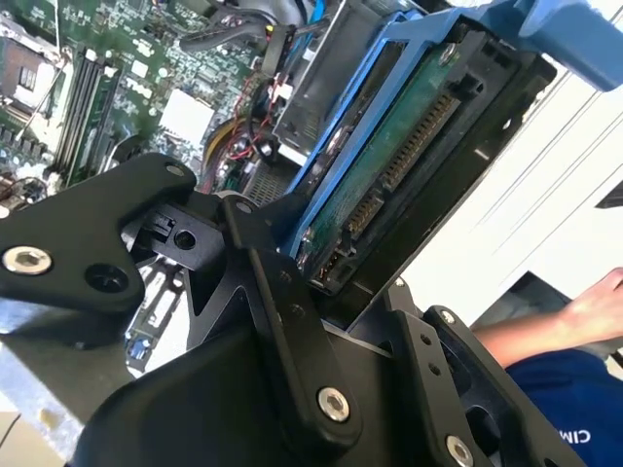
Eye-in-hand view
**From where the camera is, is point (311, 177) the more distant one compared to point (267, 451)? True or false?**
True.

**Estimate the camera's range to point (270, 312). Round it.**
0.08 m.

**Need depth of point (324, 277) from the camera. Round it.**
0.12 m.

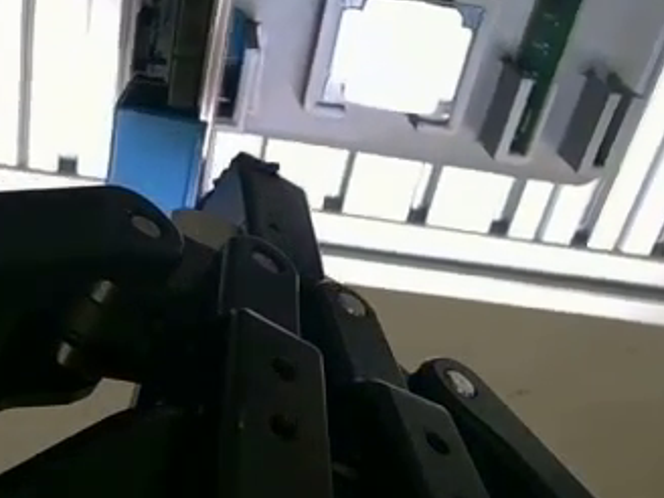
**Estimate the camera's range to point (237, 245). Round it.**
0.12 m.

**Need depth of point (88, 282) from the camera. Round it.**
0.10 m.

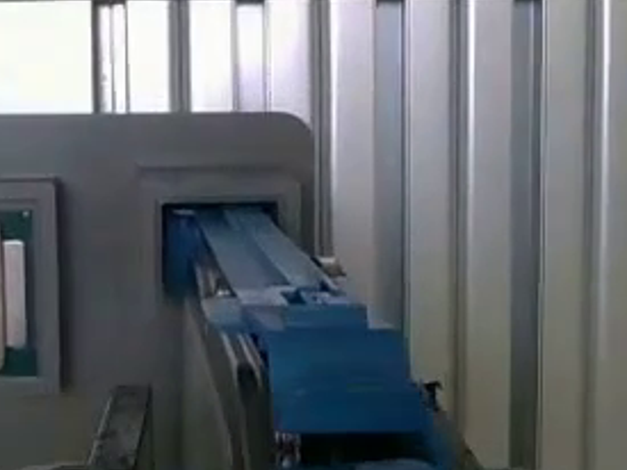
**Estimate the camera's range to point (468, 174). Round it.**
0.27 m.

**Need depth of point (33, 76) from the camera. Round it.**
0.25 m.

